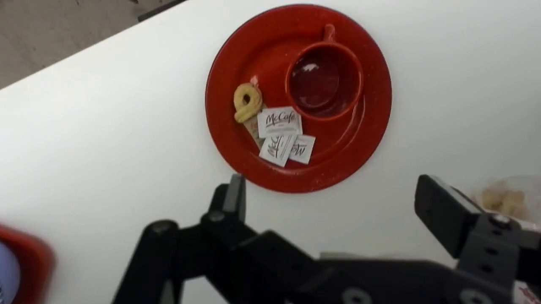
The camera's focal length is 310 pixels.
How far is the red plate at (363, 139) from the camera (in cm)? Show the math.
Physical span ≈ 26.6 cm
Edge pixels: (205, 95), (391, 101)
Span in the image = √((391 − 205)² + (101 − 95)²) = 186 px
Distance = focal length × physical span / span in the image = 310 × 26.6 / 186 = 44.3 cm
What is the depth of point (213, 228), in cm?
10.8
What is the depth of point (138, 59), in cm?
44.3
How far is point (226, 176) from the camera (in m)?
0.490
